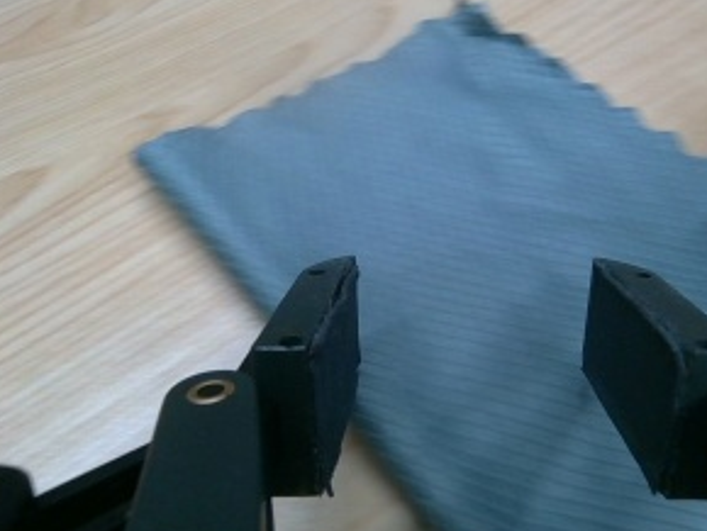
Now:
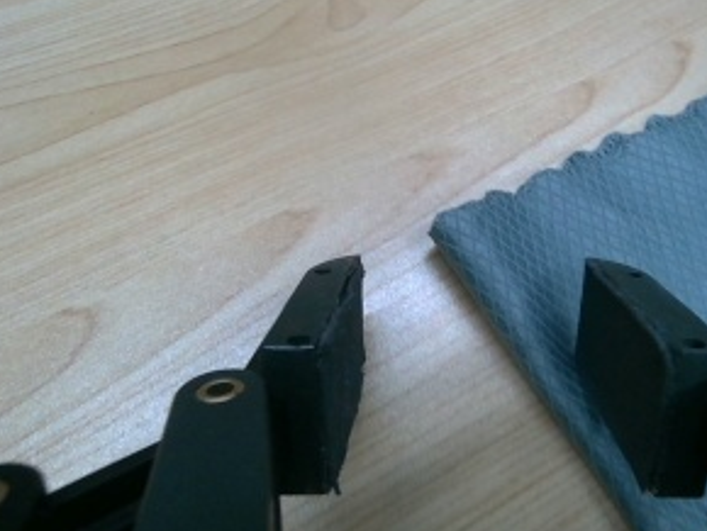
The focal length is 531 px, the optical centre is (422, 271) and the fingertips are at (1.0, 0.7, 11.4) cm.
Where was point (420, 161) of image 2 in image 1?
[148, 119]
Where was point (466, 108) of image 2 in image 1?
[193, 75]
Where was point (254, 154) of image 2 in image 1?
out of view
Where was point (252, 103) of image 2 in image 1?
out of view
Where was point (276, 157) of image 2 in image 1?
[16, 129]
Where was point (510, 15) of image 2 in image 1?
[241, 1]
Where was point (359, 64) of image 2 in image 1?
[101, 50]
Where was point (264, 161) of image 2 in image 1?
[4, 134]
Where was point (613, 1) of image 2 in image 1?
out of view
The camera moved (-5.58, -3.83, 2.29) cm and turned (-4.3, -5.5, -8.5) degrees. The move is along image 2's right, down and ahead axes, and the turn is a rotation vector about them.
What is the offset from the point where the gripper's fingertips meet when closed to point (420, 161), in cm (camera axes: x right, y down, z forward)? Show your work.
Same point in image 1: (148, 119)
Lens distortion: small
With the camera's turn undone = (148, 119) rotated by (4.3, 5.5, 8.5) degrees = (231, 47)
Shift in x = 231 - 420 = -189 px
Pixels from centre = 231 - 422 = -191 px
Depth = (focal length * move right - pixels from centre * move ahead) / shift = (531 * (-5.58) - (-191) * 2.29) / (-189) = (-2962.98 - (-437.39)) / (-189) = -2525.59 / (-189) = 13.4 cm
Right of the camera = (x - centre x) * depth / focal length = (420 - 422) * 13.4 / 531 = -0.1 cm
Down from the camera = (y - centre y) * depth / focal length = (161 - 271) * 13.4 / 531 = -2.8 cm
From the fingertips = (right, down, depth) - fingertips = (-0.1, -2.8, 13.4) - (1.0, 0.7, 11.4) = (-1.1, -3.5, 2.0) cm
Between the fingers? no
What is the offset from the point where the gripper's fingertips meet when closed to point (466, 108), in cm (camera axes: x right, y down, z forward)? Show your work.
Same point in image 1: (193, 75)
Lens distortion: small
With the camera's turn undone = (193, 75) rotated by (4.3, 5.5, 8.5) degrees = (279, 8)
Shift in x = 279 - 466 = -187 px
Pixels from centre = 279 - 422 = -143 px
Depth = (focal length * move right - pixels from centre * move ahead) / shift = (531 * (-5.58) - (-143) * 2.29) / (-187) = (-2962.98 - (-327.47)) / (-187) = -2635.51 / (-187) = 14.1 cm
Right of the camera = (x - centre x) * depth / focal length = (466 - 422) * 14.1 / 531 = 1.2 cm
Down from the camera = (y - centre y) * depth / focal length = (108 - 271) * 14.1 / 531 = -4.3 cm
From the fingertips = (right, down, depth) - fingertips = (1.2, -4.3, 14.1) - (1.0, 0.7, 11.4) = (0.2, -5.0, 2.7) cm
Between the fingers? no
